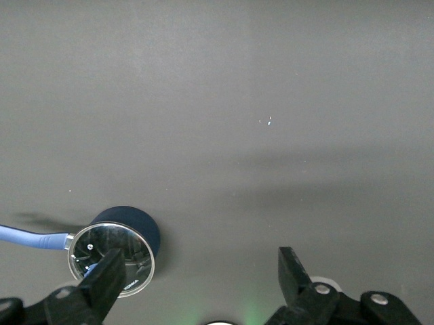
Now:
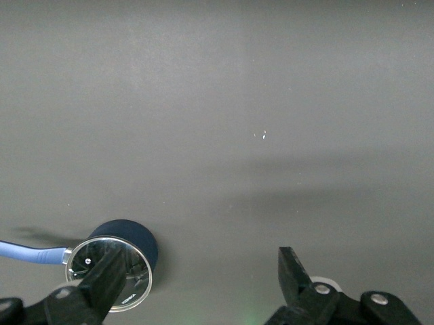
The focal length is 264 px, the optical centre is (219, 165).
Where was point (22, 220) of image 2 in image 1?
[24, 205]
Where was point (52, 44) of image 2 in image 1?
[52, 24]
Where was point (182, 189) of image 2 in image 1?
[185, 176]
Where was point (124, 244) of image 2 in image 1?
[126, 230]
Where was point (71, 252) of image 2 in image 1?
[73, 237]
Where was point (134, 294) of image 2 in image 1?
[136, 281]
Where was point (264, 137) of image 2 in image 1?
[269, 123]
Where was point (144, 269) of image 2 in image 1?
[147, 255]
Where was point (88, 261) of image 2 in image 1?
[90, 246]
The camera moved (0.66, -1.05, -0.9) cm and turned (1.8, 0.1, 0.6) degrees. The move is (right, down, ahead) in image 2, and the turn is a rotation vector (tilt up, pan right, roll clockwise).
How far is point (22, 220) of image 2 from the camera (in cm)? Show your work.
Match in image 1: (24, 205)
Lens distortion: small
Without the rotation = (24, 205) rotated by (-1.8, -0.1, -0.6) degrees = (23, 216)
Disparity in y = 216 − 220 = -4 px, too small to triangulate
Depth ≈ 57.7 cm
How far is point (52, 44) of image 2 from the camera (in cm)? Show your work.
Match in image 1: (52, 24)
Lens distortion: small
Without the rotation = (52, 24) rotated by (-1.8, -0.1, -0.6) degrees = (53, 36)
Disparity in y = 36 − 44 = -8 px, too small to triangulate
Depth ≈ 49.1 cm
